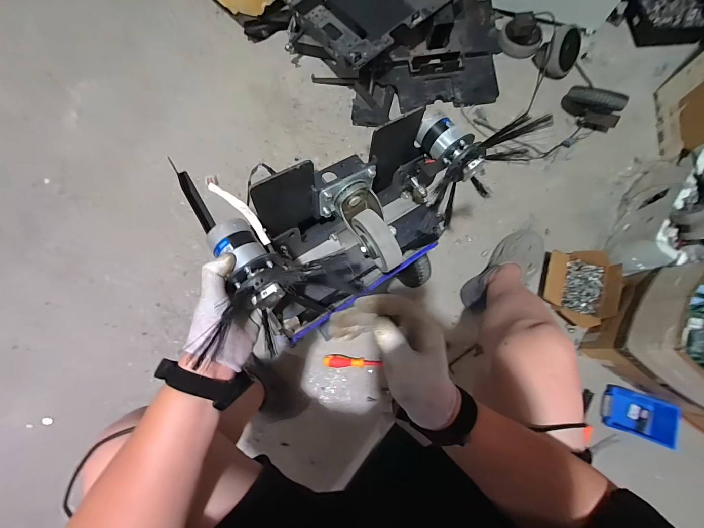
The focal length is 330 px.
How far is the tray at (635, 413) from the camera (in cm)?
83.7
